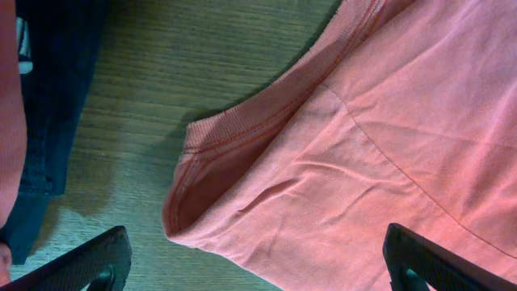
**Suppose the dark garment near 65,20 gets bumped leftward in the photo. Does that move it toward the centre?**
no

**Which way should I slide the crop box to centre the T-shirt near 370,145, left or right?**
right

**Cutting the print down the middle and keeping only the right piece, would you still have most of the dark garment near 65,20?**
no

